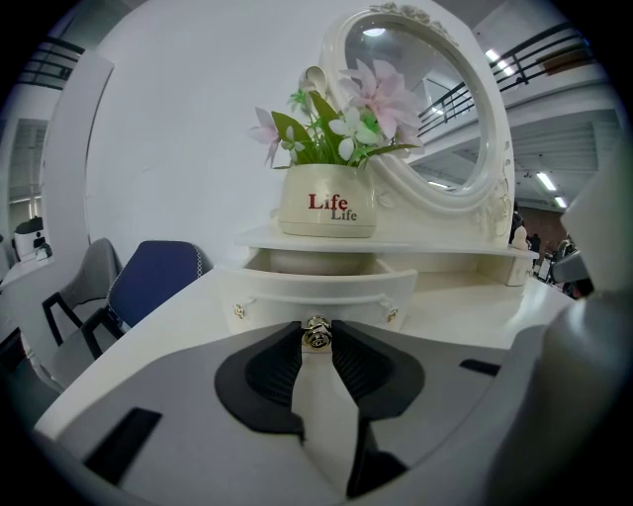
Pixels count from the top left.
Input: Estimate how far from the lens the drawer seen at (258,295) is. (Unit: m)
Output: That's 0.104 m.
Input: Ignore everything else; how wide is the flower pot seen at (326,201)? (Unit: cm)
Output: roughly 10.1 cm
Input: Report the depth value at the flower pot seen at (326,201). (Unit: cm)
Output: Its depth is about 14.2 cm.
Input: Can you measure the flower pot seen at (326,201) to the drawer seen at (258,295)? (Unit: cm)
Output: Around 10.5 cm, point to point.
